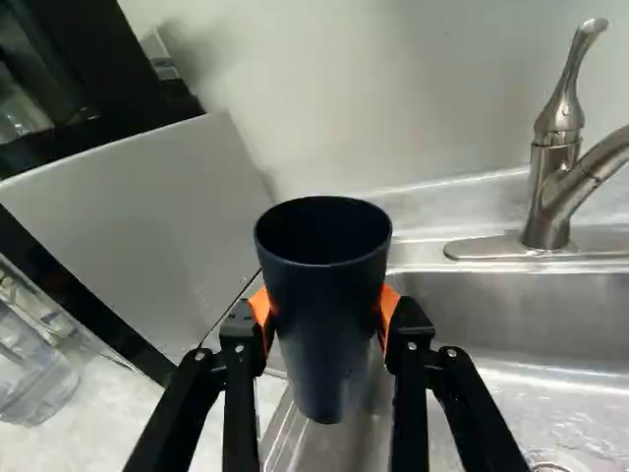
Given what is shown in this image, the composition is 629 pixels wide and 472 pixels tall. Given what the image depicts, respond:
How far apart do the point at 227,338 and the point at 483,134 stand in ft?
1.523

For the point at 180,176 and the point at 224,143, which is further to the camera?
the point at 224,143

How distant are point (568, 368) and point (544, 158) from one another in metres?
0.335

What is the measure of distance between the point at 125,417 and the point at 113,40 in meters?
0.537

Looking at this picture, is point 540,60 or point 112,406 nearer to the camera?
point 540,60

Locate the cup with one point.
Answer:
[324, 359]

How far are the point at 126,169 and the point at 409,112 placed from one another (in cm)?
43.0

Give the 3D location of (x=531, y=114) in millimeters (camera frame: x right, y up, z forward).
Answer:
(310, 195, 344)

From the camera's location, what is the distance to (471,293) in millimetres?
378

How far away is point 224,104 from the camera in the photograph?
51.1 cm

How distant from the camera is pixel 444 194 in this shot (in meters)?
0.434

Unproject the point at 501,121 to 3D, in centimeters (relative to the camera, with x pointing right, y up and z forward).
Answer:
(27.8, 19.3, 36.2)

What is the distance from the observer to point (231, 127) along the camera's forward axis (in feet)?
1.458

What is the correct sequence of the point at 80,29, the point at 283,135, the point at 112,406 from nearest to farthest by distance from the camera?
the point at 80,29 < the point at 112,406 < the point at 283,135

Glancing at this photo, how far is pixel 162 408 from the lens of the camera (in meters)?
0.095

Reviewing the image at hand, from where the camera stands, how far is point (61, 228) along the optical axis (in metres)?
0.240

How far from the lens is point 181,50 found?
18.66 inches

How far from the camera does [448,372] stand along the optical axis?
0.112 metres
